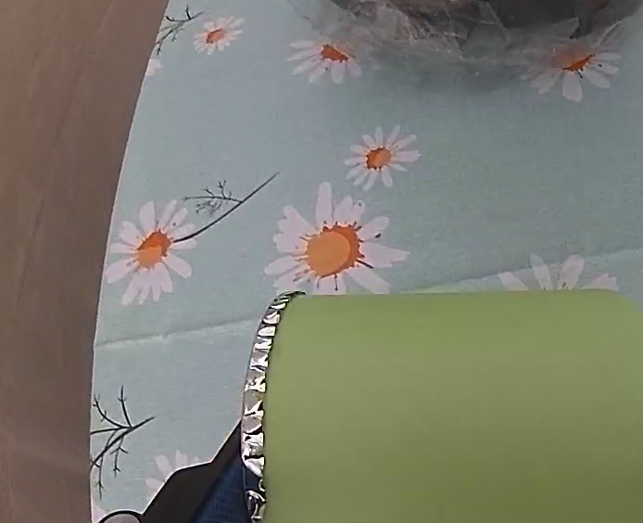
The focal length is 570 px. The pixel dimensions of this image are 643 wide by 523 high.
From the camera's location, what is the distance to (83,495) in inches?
19.55

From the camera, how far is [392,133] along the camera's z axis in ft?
0.923

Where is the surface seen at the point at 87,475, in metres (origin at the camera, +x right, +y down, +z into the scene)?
(-0.245, 0.205, 0.511)

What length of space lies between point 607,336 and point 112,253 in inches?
10.93

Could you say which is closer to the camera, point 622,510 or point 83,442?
point 622,510

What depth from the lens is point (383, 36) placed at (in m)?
0.247

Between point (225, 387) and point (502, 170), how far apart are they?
16.0 cm

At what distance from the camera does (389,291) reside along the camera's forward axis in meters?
0.244

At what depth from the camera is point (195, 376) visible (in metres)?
0.260

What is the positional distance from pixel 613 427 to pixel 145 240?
10.54 inches

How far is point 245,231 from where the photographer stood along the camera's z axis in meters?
0.285

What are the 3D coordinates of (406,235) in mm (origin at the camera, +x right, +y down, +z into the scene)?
(38, -11, 253)

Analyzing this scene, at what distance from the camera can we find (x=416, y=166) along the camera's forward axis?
0.267 metres

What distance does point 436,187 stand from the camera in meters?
0.258

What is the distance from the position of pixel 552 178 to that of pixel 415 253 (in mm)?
71

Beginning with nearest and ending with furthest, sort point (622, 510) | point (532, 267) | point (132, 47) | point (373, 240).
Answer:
point (622, 510) < point (532, 267) < point (373, 240) < point (132, 47)

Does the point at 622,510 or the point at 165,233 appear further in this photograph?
the point at 165,233
